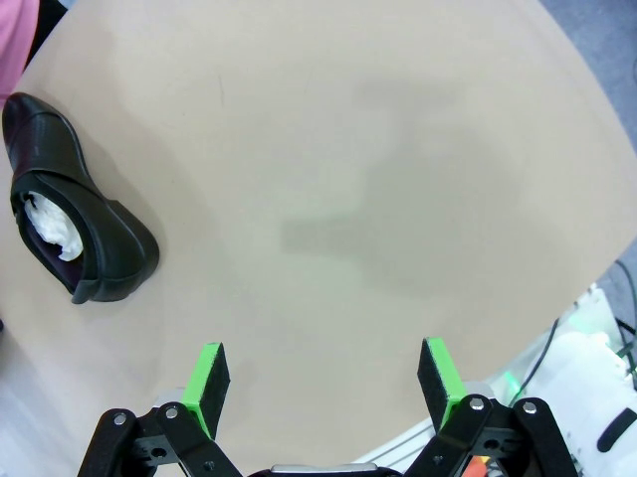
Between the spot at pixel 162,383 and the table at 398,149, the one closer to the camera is the table at 398,149.
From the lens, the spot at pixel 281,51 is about 0.27 m away.
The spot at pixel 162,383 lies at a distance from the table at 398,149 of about 0.33 m.
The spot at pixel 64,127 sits 0.27 m from the camera.
